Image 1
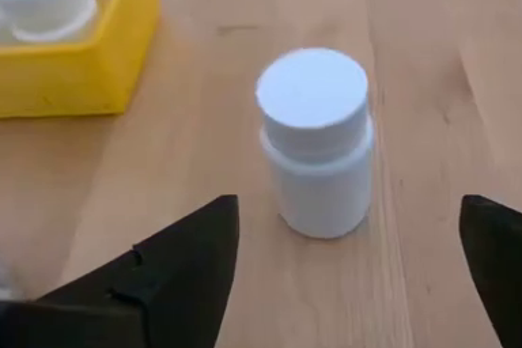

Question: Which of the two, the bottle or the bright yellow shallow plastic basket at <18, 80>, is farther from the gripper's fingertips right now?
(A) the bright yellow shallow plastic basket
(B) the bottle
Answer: A

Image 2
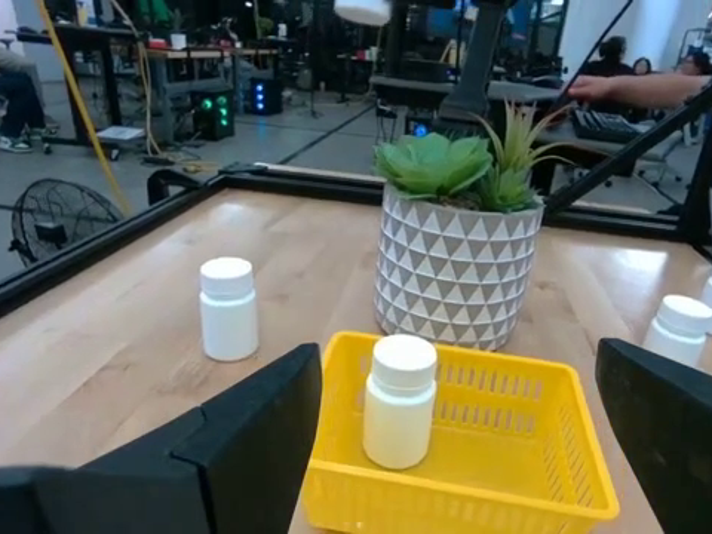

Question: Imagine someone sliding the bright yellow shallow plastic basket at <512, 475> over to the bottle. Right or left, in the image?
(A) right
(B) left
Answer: B

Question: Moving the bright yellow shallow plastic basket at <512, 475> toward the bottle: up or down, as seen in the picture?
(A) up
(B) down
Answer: A

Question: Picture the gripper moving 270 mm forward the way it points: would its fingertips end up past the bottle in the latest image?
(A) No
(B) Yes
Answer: B

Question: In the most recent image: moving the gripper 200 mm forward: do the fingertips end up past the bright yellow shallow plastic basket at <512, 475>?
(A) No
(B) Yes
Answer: B

